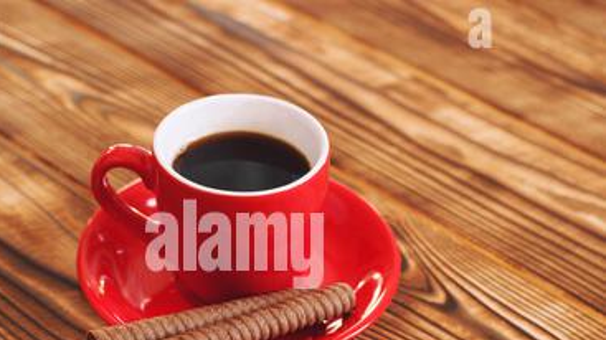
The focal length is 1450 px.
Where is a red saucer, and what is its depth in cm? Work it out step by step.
Position in the image: (160, 292)
Edges: (78, 273), (398, 273)
Apparent span = 398 - 78 = 320 px
Real span ≈ 14.5 cm
Depth = focal length * real span / apparent span = 1450 * 14.5 / 320 = 65.7 cm
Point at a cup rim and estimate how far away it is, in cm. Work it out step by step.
Position in the image: (245, 193)
Edges: (152, 142), (329, 147)
Apparent span = sqrt((329 - 152)^2 + (147 - 142)^2) = 177 px
Real span ≈ 7.6 cm
Depth = focal length * real span / apparent span = 1450 * 7.6 / 177 = 62.3 cm
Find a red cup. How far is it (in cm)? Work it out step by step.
Position in the image: (223, 200)
Edges: (93, 170), (322, 203)
Apparent span = sqrt((322 - 93)^2 + (203 - 170)^2) = 231 px
Real span ≈ 10.1 cm
Depth = focal length * real span / apparent span = 1450 * 10.1 / 231 = 63.4 cm
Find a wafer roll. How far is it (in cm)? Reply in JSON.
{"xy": [238, 332], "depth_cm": 59.8}
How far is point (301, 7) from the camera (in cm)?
84.9
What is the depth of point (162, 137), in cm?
63.0
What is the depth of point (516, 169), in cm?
72.9
